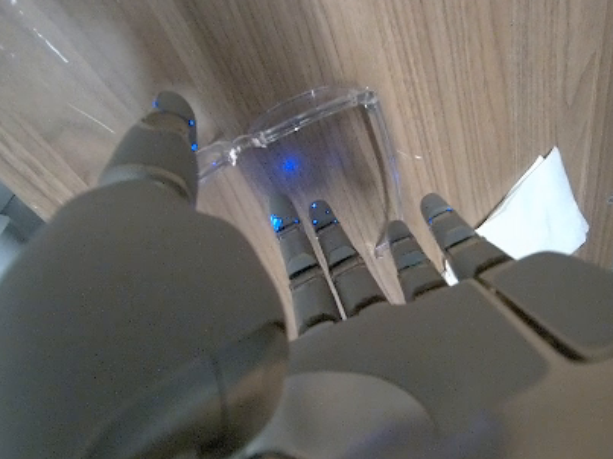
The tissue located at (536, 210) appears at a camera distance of 31.8 centimetres.
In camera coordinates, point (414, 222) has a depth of 28.4 centimetres.
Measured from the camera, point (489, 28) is 22.0 centimetres away.
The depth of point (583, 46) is 25.0 centimetres.
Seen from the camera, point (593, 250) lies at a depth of 40.1 centimetres.
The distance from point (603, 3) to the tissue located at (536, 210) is 15.9 centimetres.
